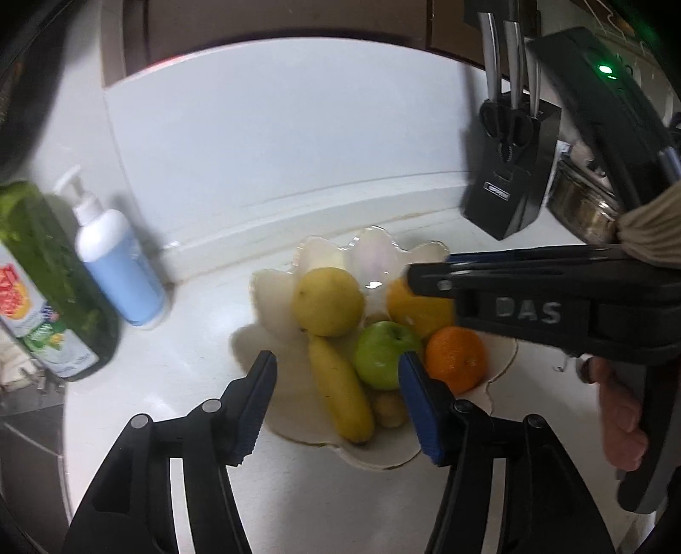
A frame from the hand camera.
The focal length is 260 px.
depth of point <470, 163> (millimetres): 364
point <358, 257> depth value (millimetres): 241
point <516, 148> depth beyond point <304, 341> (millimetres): 33
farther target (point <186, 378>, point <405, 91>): point <405, 91>
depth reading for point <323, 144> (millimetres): 262
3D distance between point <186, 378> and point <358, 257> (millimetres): 196
